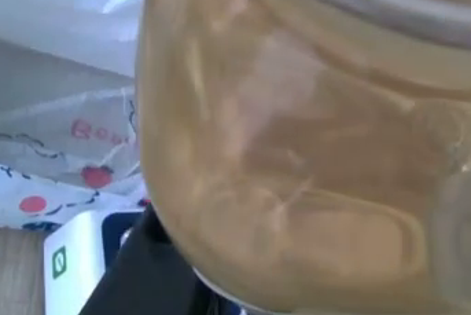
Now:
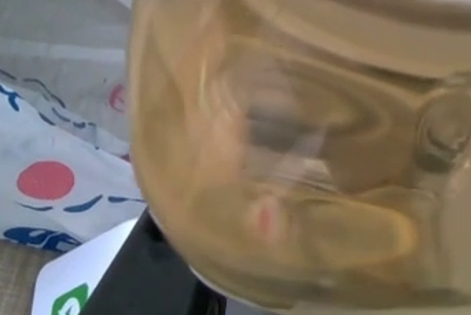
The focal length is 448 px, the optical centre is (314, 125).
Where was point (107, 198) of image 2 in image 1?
[66, 205]
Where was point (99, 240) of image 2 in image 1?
[72, 223]
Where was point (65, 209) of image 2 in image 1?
[46, 213]
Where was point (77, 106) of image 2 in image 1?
[51, 143]
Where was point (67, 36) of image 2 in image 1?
[36, 97]
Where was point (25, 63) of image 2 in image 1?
[14, 125]
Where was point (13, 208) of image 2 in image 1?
[21, 218]
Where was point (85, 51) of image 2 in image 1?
[50, 103]
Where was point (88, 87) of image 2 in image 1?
[56, 127]
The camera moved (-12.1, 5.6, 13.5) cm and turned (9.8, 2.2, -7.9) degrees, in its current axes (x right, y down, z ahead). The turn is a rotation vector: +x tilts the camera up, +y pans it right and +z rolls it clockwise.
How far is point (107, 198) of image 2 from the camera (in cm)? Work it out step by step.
Same point in image 1: (66, 205)
Lens distortion: small
With the camera's turn undone = (66, 205) rotated by (-9.8, -2.2, 7.9) degrees = (18, 251)
Parallax in x = 18 - 107 = -89 px
Pixels from centre = 18 - 314 = -296 px
Depth = (focal length * move right - pixels from centre * move ahead) / parallax = (448 * (-12.1) - (-296) * 13.5) / (-89) = (-5420.8 - (-3996)) / (-89) = -1424.8 / (-89) = 16.0 cm
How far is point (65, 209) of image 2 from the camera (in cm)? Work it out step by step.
Same point in image 1: (46, 213)
Lens distortion: small
With the camera's turn undone = (46, 213) rotated by (-9.8, -2.2, 7.9) degrees = (-6, 257)
Parallax in x = -6 - 65 = -71 px
Pixels from centre = -6 - 314 = -320 px
Depth = (focal length * move right - pixels from centre * move ahead) / parallax = (448 * (-12.1) - (-320) * 13.5) / (-71) = (-5420.8 - (-4320)) / (-71) = -1100.8 / (-71) = 15.5 cm
